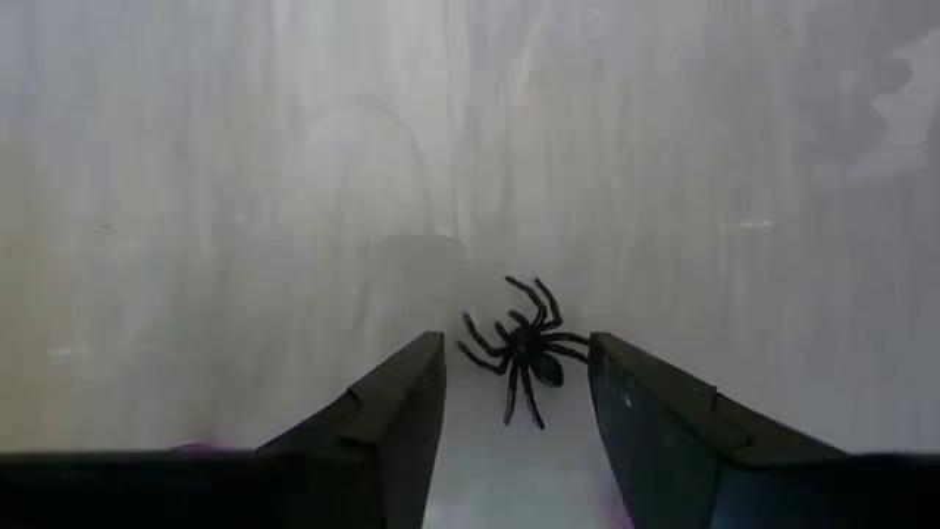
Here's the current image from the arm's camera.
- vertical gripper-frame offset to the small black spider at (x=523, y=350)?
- 7 mm up
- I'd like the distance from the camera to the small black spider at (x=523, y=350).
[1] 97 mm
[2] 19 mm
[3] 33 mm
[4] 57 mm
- [1] 97 mm
